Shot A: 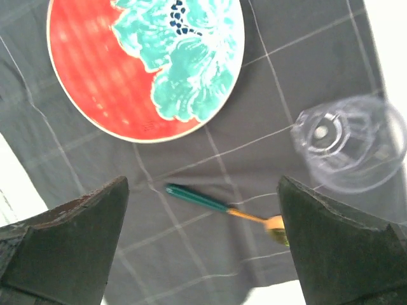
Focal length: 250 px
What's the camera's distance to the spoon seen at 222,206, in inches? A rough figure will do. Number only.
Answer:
13
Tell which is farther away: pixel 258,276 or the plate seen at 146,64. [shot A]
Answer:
pixel 258,276
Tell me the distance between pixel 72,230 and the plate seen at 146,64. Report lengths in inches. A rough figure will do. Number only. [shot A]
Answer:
10
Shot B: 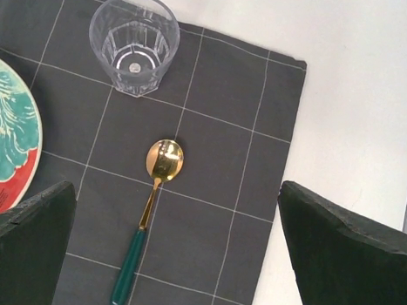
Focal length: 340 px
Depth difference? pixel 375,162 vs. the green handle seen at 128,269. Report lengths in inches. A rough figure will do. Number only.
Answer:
3
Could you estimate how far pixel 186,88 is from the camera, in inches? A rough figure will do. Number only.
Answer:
16
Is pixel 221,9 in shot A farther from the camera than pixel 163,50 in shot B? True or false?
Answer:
false
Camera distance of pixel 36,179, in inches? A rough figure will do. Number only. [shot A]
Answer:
14
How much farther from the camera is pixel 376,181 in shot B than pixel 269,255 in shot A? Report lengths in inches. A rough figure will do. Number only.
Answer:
4
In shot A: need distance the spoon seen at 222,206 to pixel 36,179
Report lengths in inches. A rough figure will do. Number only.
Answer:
10
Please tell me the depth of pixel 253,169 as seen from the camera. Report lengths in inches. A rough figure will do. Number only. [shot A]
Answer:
12
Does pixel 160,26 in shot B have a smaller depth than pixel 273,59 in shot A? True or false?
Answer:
false
